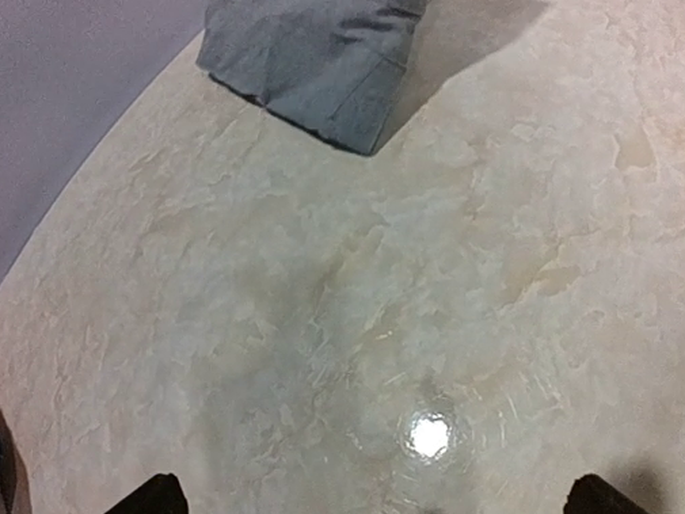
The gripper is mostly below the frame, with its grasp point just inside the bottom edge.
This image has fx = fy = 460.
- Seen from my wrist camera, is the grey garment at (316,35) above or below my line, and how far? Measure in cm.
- up: 11.5cm
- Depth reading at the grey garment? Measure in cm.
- 31.9cm
